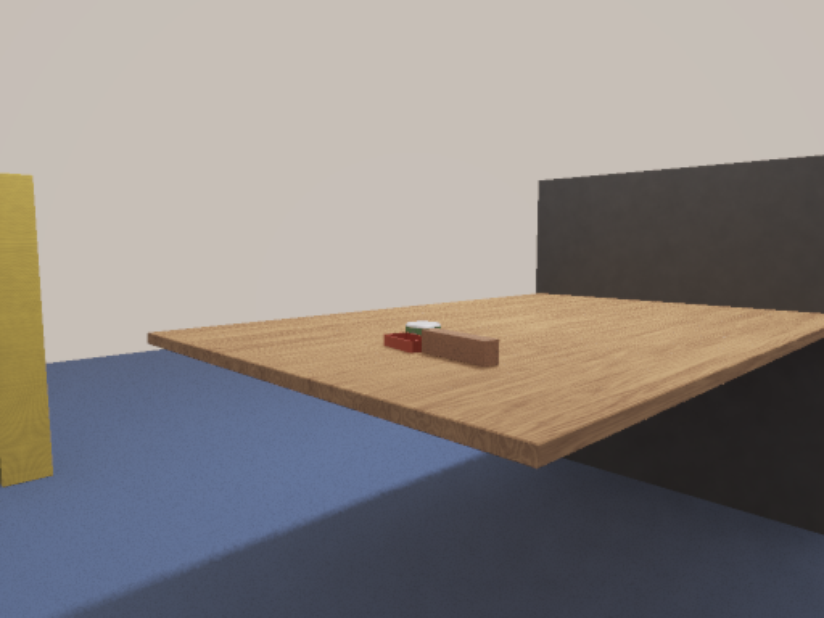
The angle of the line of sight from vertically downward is 84°.
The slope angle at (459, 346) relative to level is 89°.
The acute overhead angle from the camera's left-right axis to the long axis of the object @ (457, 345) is 52°.
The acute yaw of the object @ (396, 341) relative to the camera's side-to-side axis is 57°.
